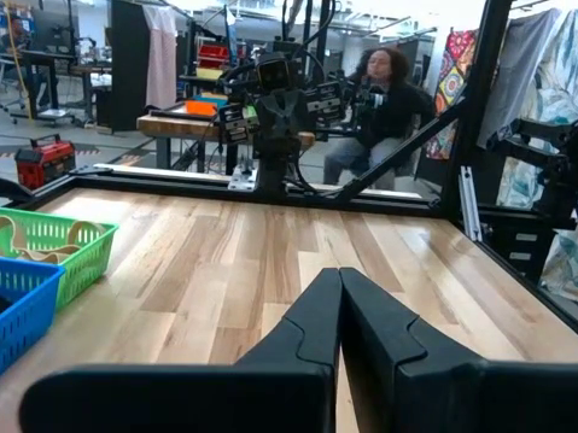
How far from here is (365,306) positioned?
0.079m

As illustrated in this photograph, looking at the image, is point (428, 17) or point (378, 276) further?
point (428, 17)

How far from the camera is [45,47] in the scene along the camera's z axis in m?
4.799

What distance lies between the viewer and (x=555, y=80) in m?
2.677

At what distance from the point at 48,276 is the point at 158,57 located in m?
5.499

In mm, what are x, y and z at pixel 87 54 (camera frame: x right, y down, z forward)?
(-2530, -2034, 5000)

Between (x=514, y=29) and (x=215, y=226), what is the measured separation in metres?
3.686

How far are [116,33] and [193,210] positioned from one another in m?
5.278

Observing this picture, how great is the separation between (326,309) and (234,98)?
0.573 metres

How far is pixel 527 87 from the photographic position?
117.66 inches

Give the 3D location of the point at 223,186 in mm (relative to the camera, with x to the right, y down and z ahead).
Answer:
(-131, -61, 799)

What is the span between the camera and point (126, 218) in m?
0.630

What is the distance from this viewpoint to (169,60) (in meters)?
5.274

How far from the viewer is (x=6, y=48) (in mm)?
4781

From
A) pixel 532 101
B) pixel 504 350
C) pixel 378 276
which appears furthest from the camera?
pixel 532 101

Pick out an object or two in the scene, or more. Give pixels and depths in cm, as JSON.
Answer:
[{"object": "wooden table", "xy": [281, 253], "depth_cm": 56.4}, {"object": "seated person", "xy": [383, 109], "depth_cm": 195.5}]

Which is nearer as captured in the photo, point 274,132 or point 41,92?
point 274,132

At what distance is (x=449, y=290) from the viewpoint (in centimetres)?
50.7
